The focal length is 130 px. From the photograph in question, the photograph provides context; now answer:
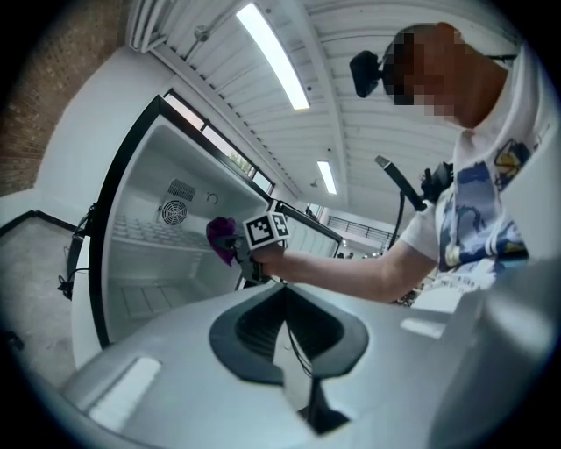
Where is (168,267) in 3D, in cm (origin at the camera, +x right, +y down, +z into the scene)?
(-39.1, 16.3, 35.4)

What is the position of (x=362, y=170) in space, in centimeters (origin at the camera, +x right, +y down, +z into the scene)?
(149.2, -93.8, 219.3)

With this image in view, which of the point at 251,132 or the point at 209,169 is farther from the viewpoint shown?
the point at 251,132

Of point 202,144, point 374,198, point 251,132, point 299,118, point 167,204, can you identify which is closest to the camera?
point 202,144

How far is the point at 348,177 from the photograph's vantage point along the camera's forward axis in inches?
102.81

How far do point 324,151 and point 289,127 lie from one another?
0.75m

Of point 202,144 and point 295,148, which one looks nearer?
point 202,144

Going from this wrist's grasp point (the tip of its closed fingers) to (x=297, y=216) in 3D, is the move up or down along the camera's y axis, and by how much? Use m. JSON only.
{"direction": "up", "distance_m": 0.067}

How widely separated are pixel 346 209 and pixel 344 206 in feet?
0.34

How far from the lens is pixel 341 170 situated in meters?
2.23

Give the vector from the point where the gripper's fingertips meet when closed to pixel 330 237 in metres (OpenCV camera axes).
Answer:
(0.206, 0.023, 0.461)

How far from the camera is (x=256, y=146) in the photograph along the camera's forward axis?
261.4cm

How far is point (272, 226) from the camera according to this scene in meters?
0.27

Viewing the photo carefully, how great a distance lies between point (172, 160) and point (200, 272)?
39.9cm

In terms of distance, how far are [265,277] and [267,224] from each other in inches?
5.21

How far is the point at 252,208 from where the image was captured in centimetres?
41.8

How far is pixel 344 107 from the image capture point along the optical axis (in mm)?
1229

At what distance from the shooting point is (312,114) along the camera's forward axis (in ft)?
5.04

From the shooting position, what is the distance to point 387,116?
103.6cm

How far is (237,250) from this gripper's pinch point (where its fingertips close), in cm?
23.0

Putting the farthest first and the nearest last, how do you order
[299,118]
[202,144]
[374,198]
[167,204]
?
[374,198] → [299,118] → [167,204] → [202,144]

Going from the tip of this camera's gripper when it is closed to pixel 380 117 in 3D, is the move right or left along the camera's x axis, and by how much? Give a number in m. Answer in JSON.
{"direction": "right", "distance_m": 1.135}

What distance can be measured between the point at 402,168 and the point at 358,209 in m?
2.07

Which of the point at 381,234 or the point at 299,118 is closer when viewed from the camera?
the point at 299,118

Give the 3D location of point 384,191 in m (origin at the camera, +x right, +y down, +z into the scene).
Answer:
(2.182, -0.618, 2.419)

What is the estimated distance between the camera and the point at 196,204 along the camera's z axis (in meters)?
0.38

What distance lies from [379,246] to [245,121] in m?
4.79
